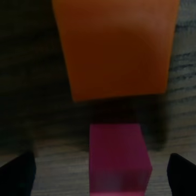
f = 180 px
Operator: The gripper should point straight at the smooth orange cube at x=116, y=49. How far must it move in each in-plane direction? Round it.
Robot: Right by 0 inches; up by 3 inches
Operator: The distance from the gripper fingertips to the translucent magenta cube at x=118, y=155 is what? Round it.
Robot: 1 inch
